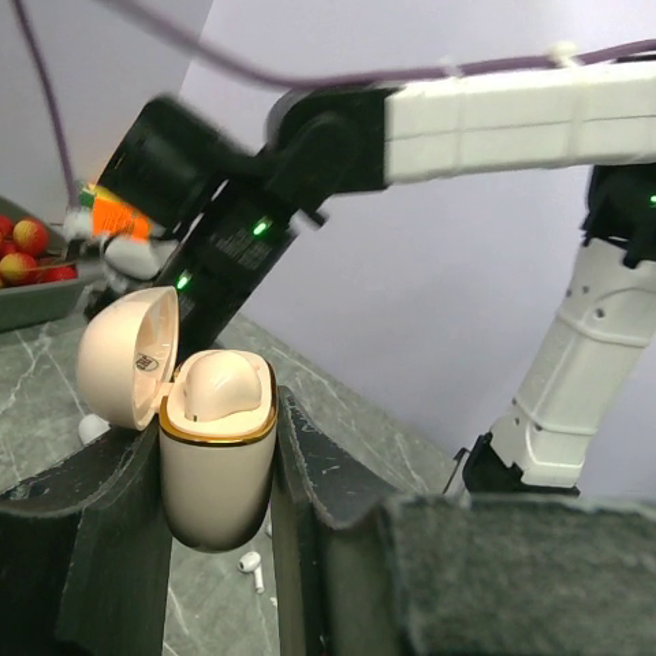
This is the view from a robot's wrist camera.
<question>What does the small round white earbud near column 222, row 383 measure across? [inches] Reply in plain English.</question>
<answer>To fit around the small round white earbud near column 222, row 383, the fingers should spread 0.6 in.</answer>
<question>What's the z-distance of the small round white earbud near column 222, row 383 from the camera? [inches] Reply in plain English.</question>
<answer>Looking through the camera, the small round white earbud near column 222, row 383 is about 3.9 in away.</answer>
